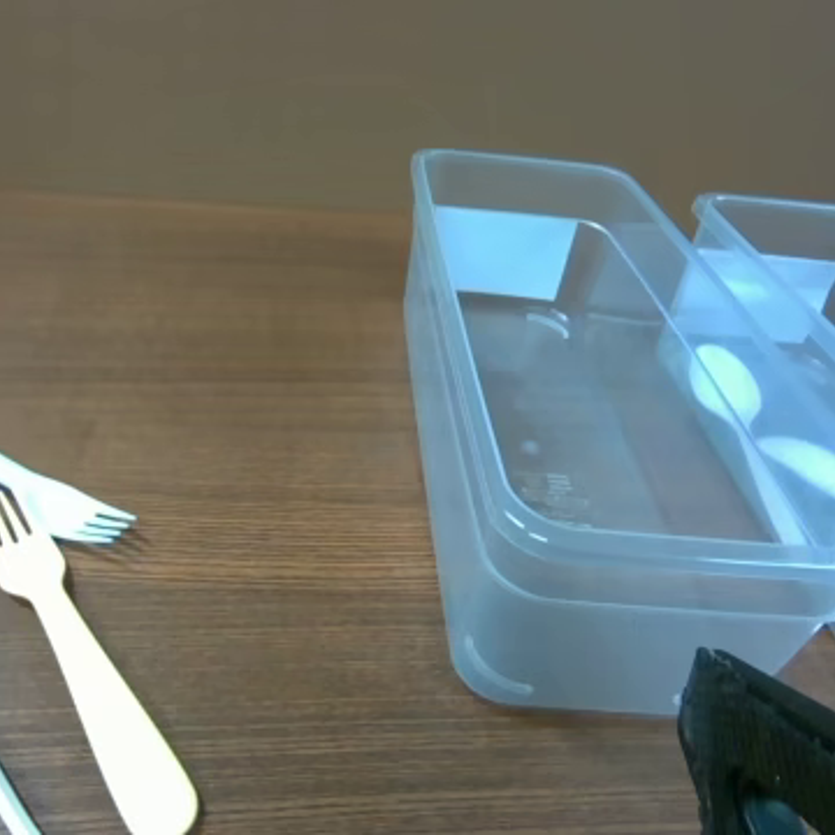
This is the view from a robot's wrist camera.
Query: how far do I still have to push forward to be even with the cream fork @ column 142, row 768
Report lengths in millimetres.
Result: About 95 millimetres.
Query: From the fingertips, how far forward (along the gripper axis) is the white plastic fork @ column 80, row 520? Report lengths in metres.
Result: The white plastic fork @ column 80, row 520 is 0.197 metres ahead.
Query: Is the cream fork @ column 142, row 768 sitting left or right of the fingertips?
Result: Left, I think.
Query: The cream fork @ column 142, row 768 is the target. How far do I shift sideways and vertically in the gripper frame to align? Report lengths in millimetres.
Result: Move the gripper 58 millimetres to the left and 134 millimetres down.
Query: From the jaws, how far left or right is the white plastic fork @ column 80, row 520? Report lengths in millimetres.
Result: Maybe 104 millimetres to the left.
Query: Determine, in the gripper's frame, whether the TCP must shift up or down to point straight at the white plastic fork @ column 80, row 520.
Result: It's down.
